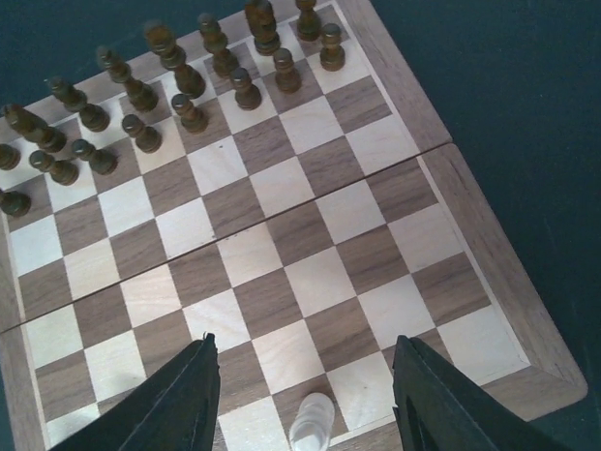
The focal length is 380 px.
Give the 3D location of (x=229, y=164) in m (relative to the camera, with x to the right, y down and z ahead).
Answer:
(-0.042, -0.037, 0.226)

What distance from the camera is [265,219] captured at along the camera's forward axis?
8.50 inches

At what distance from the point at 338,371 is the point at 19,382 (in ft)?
0.59

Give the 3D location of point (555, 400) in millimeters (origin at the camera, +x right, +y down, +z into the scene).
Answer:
(121, 83, 180)

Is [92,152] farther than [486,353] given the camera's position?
Yes

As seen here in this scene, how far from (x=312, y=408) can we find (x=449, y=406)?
11.9 cm

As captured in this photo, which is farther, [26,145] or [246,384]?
[26,145]

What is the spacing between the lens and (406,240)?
0.671 feet

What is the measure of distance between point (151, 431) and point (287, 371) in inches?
5.82

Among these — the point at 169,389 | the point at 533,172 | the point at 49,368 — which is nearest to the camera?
the point at 169,389

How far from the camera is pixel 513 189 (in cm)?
22.9

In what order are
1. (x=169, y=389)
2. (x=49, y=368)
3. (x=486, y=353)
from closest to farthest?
(x=169, y=389), (x=486, y=353), (x=49, y=368)

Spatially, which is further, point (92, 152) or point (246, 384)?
point (92, 152)

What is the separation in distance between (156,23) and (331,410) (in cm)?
21.3

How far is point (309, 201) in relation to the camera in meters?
0.22

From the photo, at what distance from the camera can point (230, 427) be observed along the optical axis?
193 mm

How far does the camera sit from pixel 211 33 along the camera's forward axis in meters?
0.21

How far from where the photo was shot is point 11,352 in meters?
0.21

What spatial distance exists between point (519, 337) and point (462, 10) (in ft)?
0.71

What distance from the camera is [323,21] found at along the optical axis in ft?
0.80

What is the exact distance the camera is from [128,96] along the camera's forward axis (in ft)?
0.76

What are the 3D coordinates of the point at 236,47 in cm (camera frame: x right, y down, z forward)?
(-4.2, -11.6, 24.6)

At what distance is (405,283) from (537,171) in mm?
113
